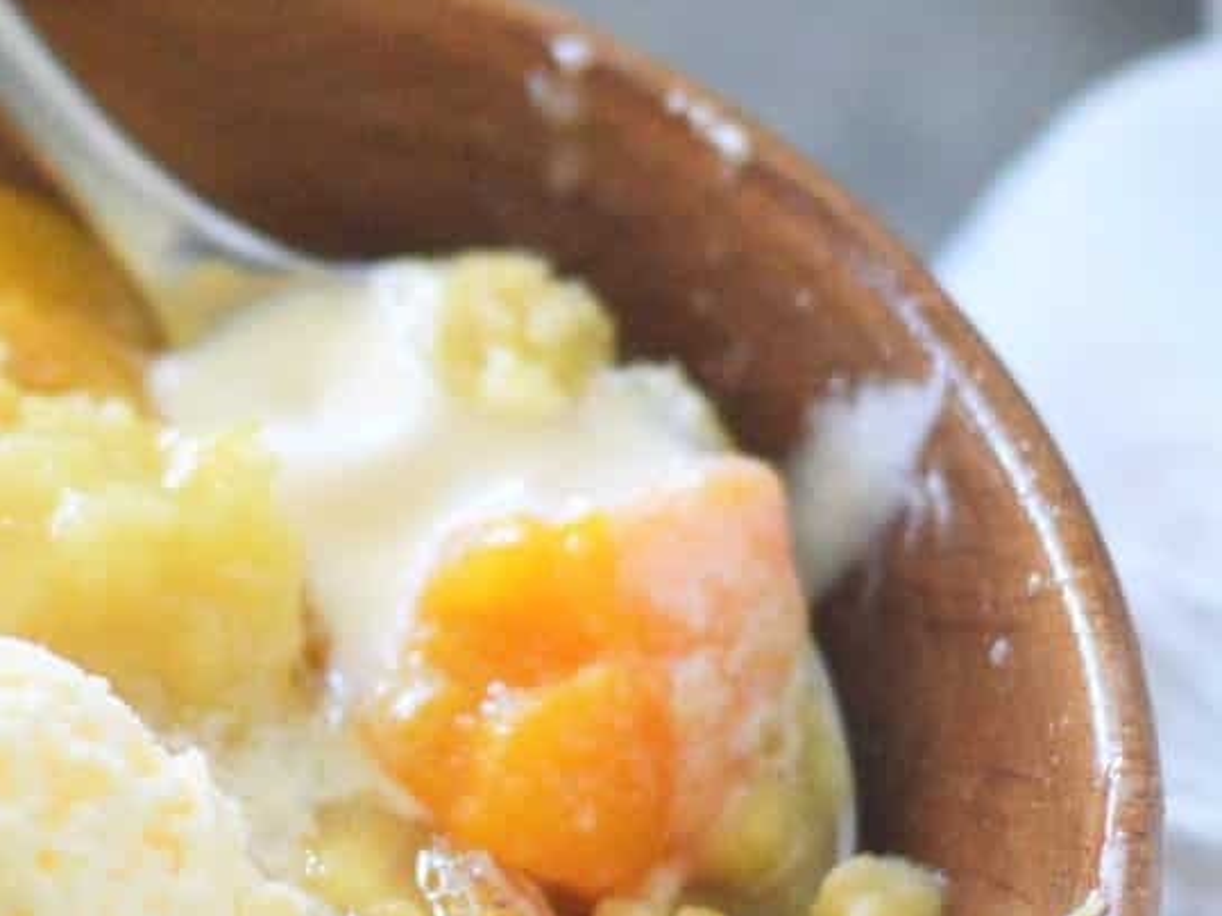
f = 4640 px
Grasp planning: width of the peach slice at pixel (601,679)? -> Just about 0.025 metres.
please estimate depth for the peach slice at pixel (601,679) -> 0.311 metres, roughly.
